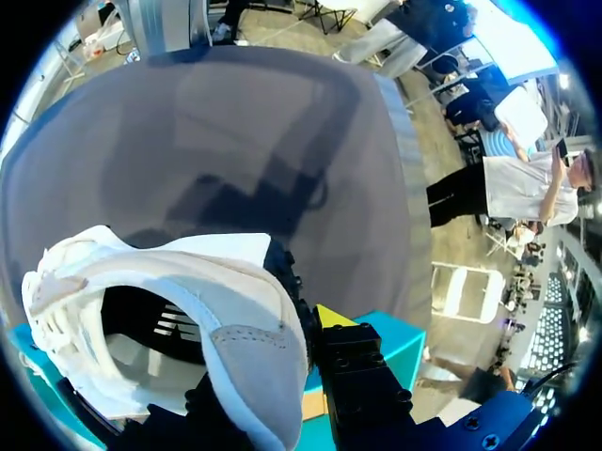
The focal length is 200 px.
| distance between pixel (x=424, y=282) and pixel (x=150, y=189) (millimeters) | 667 |
| nearer of pixel (x=435, y=318) and pixel (x=136, y=230) | pixel (x=136, y=230) |
| range to pixel (x=435, y=164) (millimeters) | 1734 |
| pixel (x=424, y=282) distance to camera (millimeters) | 467 |
| pixel (x=338, y=218) z distance from camera (millimeters) | 364 |
| distance from camera to pixel (x=150, y=189) (millimeters) | 251 |
| pixel (x=136, y=230)–pixel (x=435, y=164) distance (millimeters) | 2411 |
| pixel (x=299, y=263) camera range (millimeters) | 337 |
